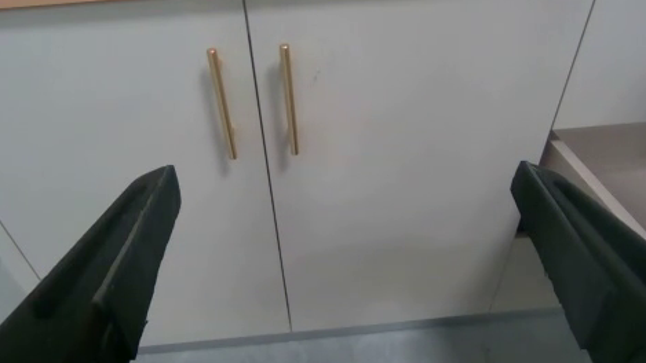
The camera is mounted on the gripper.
Depth estimate for the cabinet doors at <256, 154>, please. (Unit: cm)
~61.7 cm
Can you tell how much farther the camera is from point <489, 120> than from point <238, 25> in cm?
~11.9 cm
Taking depth into account, what's the distance between the cabinet doors at <256, 154> and point <11, 18> in cm?
~30.9 cm
Say which is more distant from the camera: point <28, 14> or point <453, 182>.
Point <453, 182>
Depth check: is point <579, 112> in front of point <11, 18> from the camera's point of view? Reply YES or NO.
NO
How far is it from point <30, 242> over to point <489, 120> in cm?
~69.0 cm
is point <30, 242> further away than 30 cm from cam
Reply YES or NO.
YES
